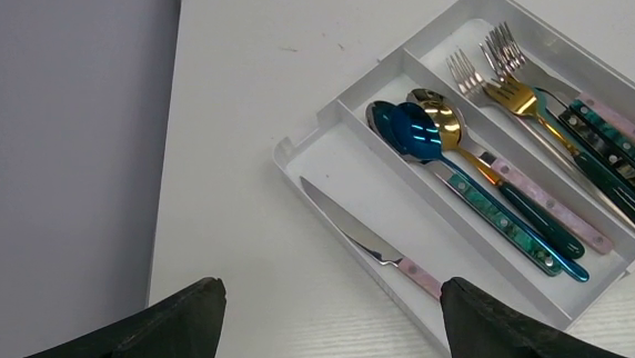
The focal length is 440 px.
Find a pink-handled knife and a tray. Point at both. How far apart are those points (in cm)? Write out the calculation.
Pink-handled knife: pixel (349, 225), depth ~ 37.4 cm
Tray: pixel (395, 197), depth ~ 37.9 cm
Gap in the image plane ~ 4.7 cm
Depth gap = 37.9 - 37.4 = 0.5 cm
Total distance = sqrt(gap in the image plane**2 + depth gap**2) = sqrt(4.7**2 + 0.5**2) = 4.7 cm
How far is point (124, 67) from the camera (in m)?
0.421
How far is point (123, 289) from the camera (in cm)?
38.2
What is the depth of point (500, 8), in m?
0.405
